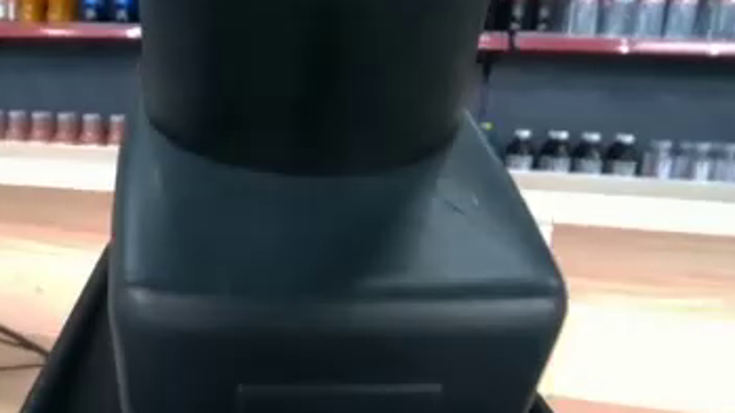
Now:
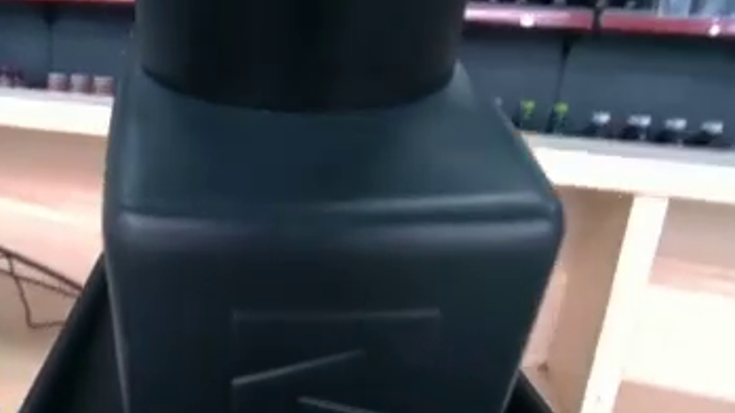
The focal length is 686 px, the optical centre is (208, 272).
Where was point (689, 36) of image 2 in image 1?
[600, 54]
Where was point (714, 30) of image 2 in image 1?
[624, 48]
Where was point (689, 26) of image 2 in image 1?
[600, 45]
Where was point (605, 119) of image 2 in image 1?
[527, 134]
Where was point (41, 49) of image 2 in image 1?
out of view
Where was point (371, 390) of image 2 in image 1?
on the gripper
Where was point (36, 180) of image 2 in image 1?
out of view
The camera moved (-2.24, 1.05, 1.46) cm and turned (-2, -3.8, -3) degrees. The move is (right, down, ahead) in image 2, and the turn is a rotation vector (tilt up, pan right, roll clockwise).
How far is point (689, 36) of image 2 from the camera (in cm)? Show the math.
Match in image 1: (600, 54)
Lens distortion: too large to triangulate
Depth ~ 168.7 cm
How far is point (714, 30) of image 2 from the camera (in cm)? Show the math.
Match in image 1: (624, 48)
Lens distortion: too large to triangulate
Depth ~ 162.4 cm
